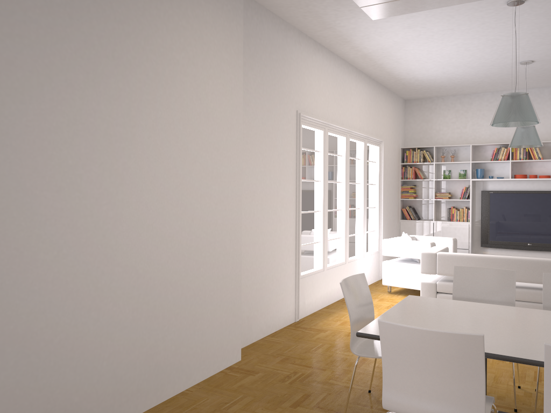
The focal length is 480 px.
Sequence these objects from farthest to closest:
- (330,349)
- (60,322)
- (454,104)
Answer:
(454,104)
(330,349)
(60,322)

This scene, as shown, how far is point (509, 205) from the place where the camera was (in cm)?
882

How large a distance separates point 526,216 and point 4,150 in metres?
8.64

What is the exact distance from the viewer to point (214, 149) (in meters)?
4.00

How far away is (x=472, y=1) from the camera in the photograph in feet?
14.5

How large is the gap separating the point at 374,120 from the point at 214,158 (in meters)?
4.83

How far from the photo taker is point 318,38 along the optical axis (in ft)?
19.8

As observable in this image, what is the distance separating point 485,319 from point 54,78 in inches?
120

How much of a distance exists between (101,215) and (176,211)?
0.70 meters

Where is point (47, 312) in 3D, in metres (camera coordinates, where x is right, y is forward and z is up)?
(-1.28, 2.68, -0.65)

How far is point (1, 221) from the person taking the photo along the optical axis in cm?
245

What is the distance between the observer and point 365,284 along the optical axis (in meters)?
3.63

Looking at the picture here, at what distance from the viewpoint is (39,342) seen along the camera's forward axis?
8.66 feet

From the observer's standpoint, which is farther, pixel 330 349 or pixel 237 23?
pixel 330 349

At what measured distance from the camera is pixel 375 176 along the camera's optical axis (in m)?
8.46

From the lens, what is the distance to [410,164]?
977 centimetres

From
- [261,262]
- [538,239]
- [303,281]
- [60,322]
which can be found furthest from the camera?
[538,239]

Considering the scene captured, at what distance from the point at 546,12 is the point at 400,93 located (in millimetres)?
4217

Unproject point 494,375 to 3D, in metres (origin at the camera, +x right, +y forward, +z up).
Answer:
(1.86, 4.05, -1.52)

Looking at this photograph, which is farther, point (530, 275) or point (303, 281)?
point (303, 281)

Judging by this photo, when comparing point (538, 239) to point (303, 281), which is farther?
point (538, 239)

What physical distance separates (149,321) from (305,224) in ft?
9.81

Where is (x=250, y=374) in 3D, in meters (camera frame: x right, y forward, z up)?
(-0.21, 4.05, -1.51)
